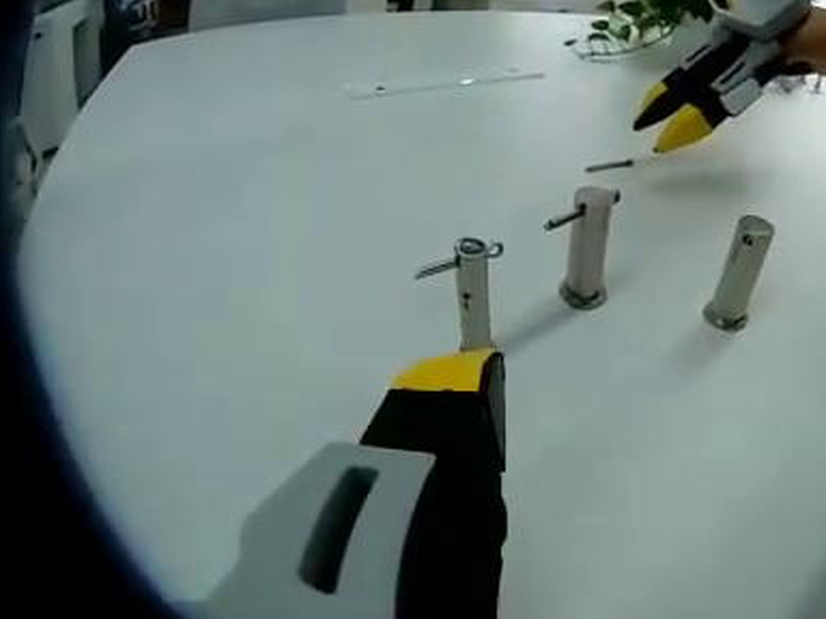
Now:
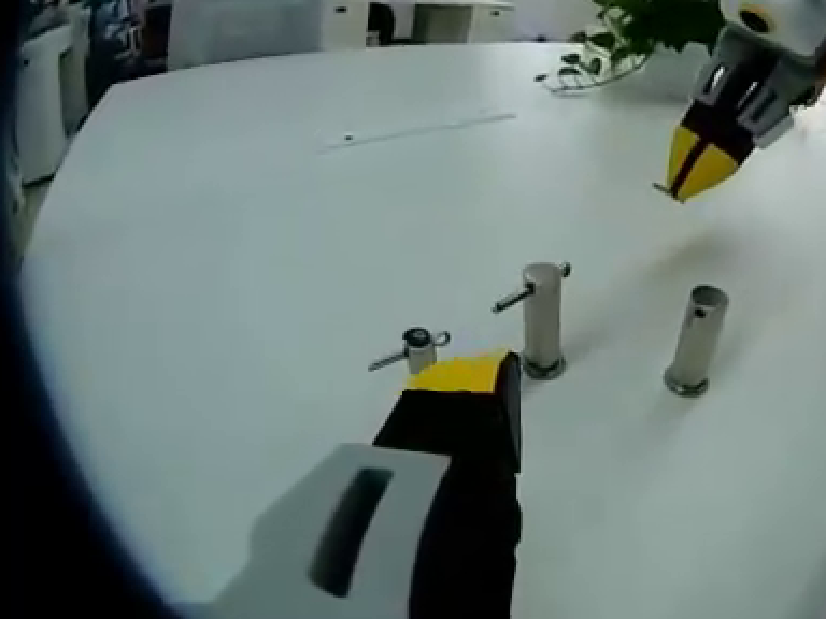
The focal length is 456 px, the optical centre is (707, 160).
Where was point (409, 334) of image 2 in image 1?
[462, 243]
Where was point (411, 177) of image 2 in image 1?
[444, 125]
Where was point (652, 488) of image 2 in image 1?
[691, 418]
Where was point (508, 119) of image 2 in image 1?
[538, 78]
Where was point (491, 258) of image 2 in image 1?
[527, 200]
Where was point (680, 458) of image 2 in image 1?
[719, 390]
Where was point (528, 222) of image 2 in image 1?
[562, 169]
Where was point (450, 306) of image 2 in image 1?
[487, 241]
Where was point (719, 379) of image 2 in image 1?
[754, 318]
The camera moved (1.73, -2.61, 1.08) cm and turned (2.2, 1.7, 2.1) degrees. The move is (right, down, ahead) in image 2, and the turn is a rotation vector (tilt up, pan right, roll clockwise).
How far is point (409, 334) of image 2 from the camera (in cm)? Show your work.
In image 1: (462, 243)
Lens distortion: too large to triangulate
Depth by eye ~ 14.3 cm
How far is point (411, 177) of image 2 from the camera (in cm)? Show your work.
In image 1: (444, 125)
Lens distortion: too large to triangulate
Depth by eye ~ 37.8 cm
